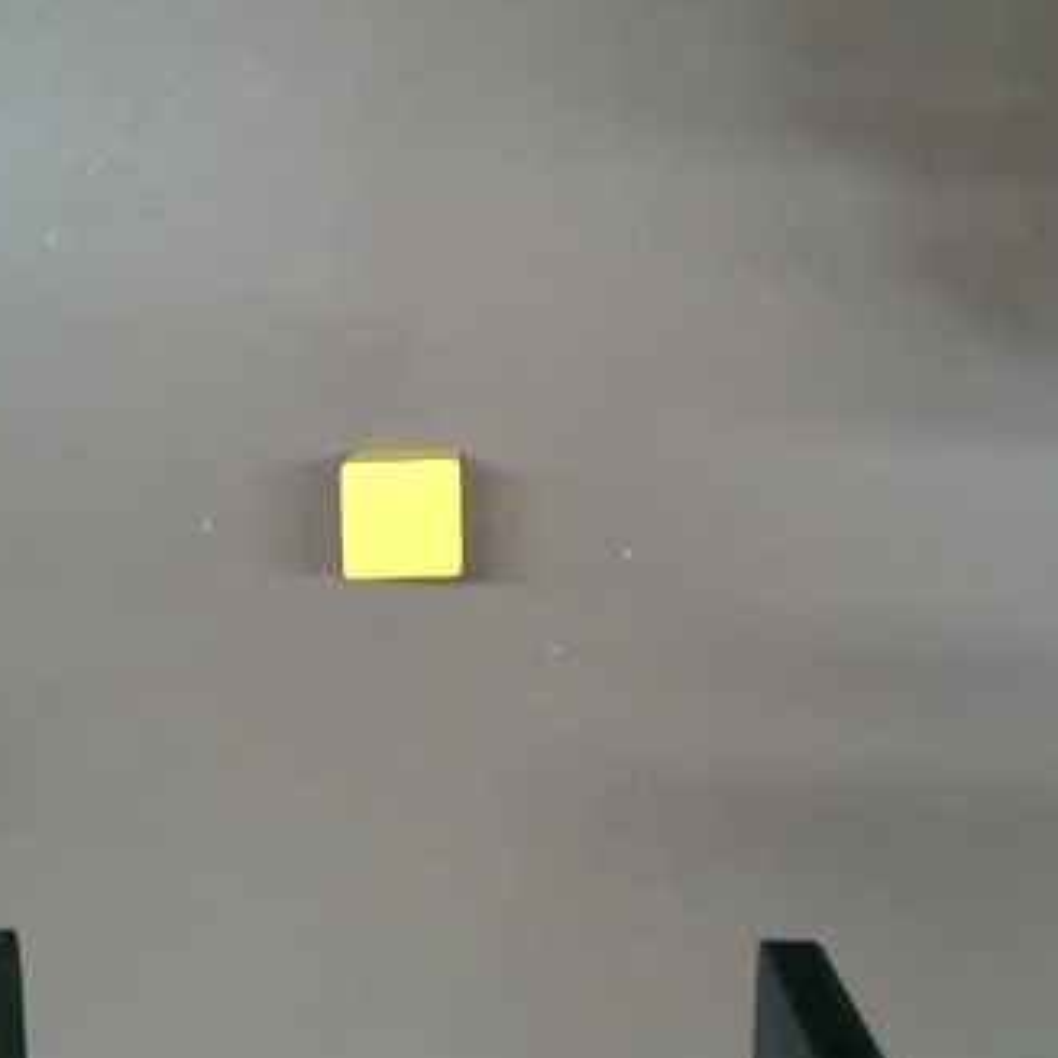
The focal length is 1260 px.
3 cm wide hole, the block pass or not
No
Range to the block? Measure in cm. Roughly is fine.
52 cm
